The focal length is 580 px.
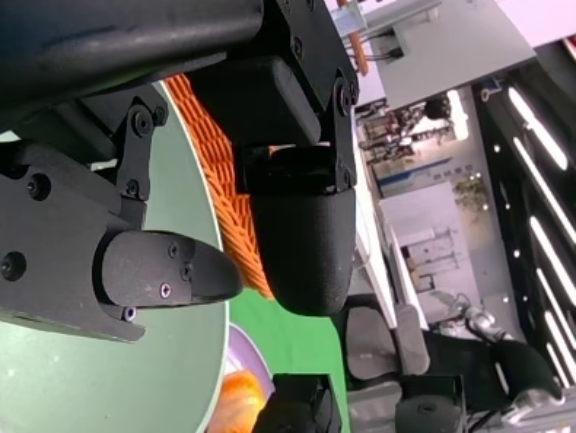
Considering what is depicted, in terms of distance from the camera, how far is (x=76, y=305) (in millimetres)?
116

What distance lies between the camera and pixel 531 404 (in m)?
2.138

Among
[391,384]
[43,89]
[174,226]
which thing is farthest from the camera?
[391,384]

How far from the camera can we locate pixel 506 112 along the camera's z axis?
5.326 meters

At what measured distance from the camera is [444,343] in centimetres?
225.8

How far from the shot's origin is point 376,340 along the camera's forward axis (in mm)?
1927

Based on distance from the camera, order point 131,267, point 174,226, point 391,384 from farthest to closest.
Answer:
point 391,384
point 174,226
point 131,267

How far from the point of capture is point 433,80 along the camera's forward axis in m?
1.394

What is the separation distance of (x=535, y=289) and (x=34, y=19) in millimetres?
6592

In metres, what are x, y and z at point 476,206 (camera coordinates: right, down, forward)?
(1.853, -0.103, 5.675)

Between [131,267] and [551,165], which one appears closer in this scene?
[131,267]

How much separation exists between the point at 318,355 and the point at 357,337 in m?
1.165

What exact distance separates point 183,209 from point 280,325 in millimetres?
391

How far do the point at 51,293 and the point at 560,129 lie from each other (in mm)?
5913

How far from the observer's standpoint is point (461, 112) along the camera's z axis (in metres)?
5.013

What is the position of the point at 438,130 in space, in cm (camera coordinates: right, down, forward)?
(134.3, -77.3, 512.1)

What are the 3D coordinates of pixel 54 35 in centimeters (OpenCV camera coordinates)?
(-3.1, -2.4, 7.5)

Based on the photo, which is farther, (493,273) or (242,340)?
(493,273)

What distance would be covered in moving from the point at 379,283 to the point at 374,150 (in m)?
3.846

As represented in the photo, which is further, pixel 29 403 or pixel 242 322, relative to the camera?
pixel 242 322

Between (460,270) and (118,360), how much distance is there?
6.046 meters

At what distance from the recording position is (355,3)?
3.350ft

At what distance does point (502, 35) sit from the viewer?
4.575 feet
